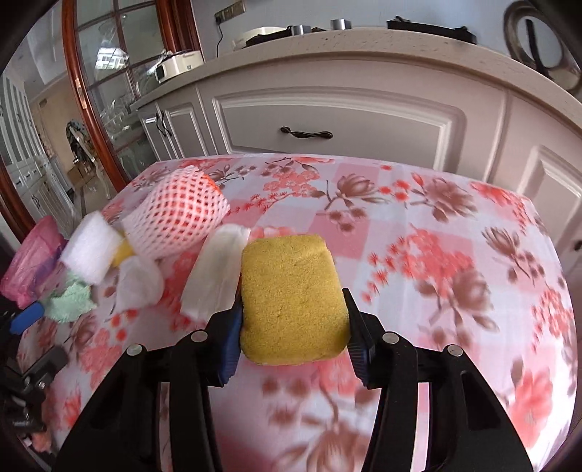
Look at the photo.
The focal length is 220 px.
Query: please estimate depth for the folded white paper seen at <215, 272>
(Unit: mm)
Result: 166 millimetres, roughly.
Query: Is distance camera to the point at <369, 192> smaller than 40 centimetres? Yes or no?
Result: yes
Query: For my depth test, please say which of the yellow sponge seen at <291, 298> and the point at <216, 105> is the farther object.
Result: I'd go with the point at <216, 105>.
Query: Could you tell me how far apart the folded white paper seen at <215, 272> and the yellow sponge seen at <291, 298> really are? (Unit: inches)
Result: It comes to 3.4 inches.
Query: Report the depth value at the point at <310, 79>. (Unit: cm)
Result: Roughly 33.4 centimetres from the viewpoint.
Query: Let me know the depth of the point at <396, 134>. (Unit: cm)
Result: I'd say 31.9 centimetres.
